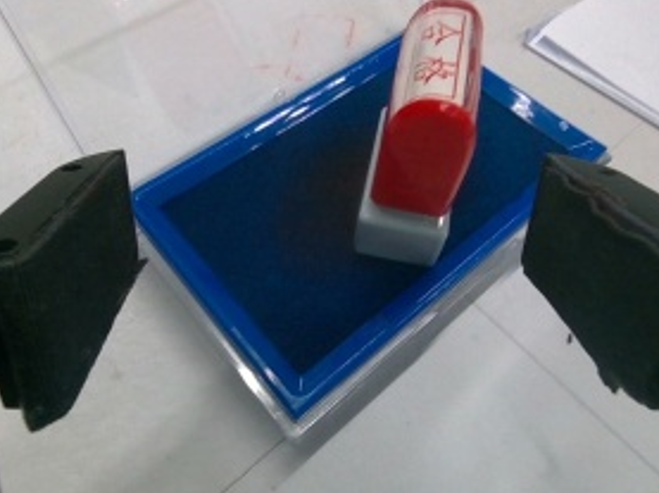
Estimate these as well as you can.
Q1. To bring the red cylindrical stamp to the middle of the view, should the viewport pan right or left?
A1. Right.

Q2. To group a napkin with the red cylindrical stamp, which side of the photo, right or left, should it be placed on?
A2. Right.

